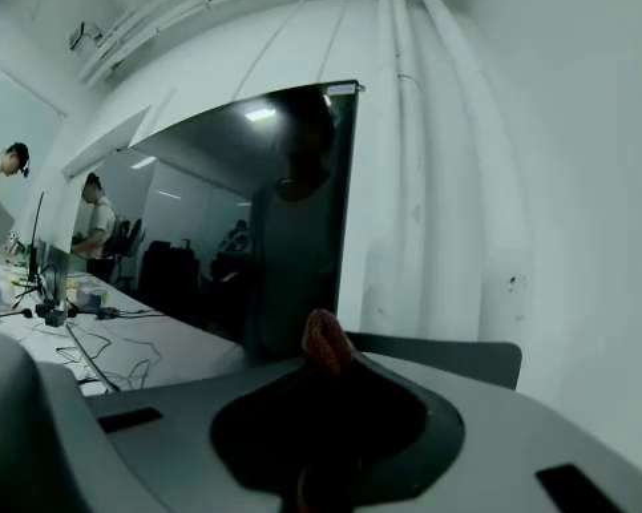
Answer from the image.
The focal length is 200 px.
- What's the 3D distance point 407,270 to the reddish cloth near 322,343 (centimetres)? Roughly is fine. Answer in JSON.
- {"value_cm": 24}
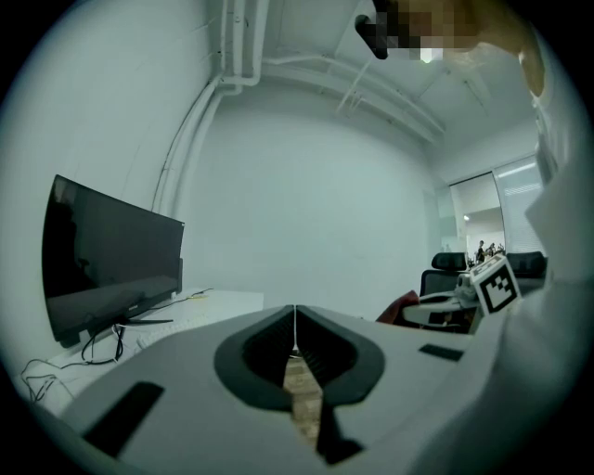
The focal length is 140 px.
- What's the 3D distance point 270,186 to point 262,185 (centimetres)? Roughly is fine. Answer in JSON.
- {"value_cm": 8}
